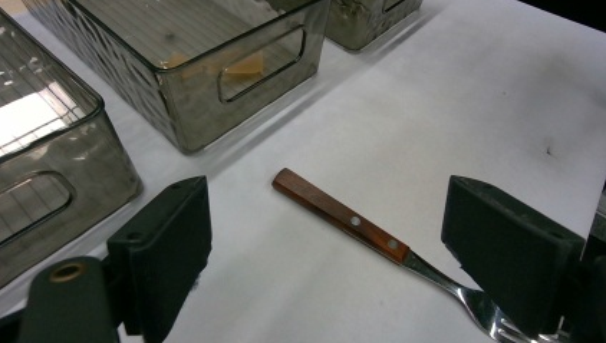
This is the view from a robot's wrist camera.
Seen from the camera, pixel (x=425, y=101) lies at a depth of 11.3 inches.
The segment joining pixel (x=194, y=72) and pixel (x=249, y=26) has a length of 6.7 inches.
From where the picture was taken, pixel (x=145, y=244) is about 2.5 inches away.
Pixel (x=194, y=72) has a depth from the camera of 6.8 inches.
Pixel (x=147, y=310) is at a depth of 2.6 inches.
